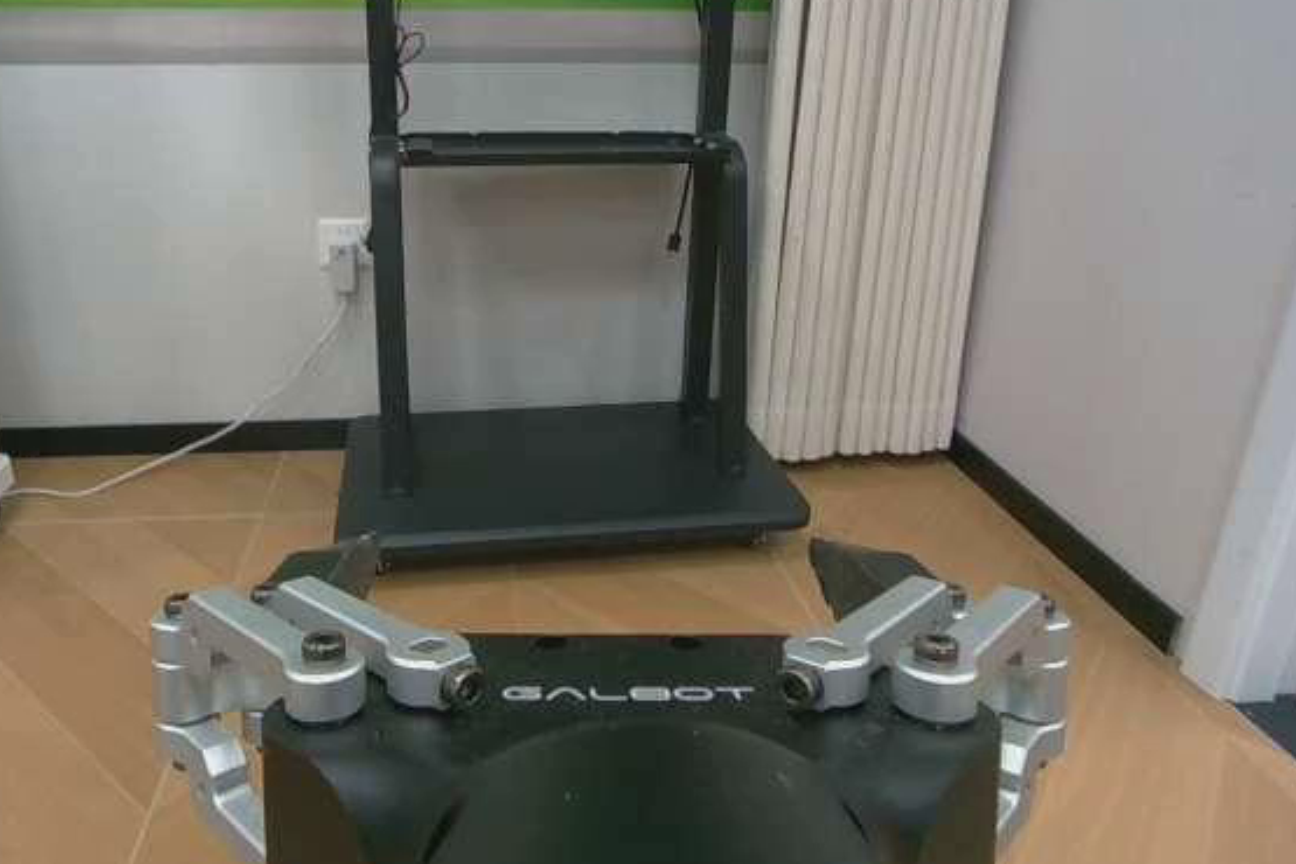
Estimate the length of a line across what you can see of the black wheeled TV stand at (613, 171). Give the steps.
Actual span ~ 55.3 cm
Edges: (370, 171), (746, 171)
Span in pixels = 746 - 370 = 376 px
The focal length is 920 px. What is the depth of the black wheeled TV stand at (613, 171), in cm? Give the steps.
Distance = focal length * actual span / span in pixels = 920 * 55.3 / 376 = 135.3 cm
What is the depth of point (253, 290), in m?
1.600
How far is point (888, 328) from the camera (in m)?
1.578
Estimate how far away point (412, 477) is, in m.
1.389
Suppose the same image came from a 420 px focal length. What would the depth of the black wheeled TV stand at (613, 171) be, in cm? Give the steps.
Distance = focal length * actual span / span in pixels = 420 * 55.3 / 376 = 61.8 cm
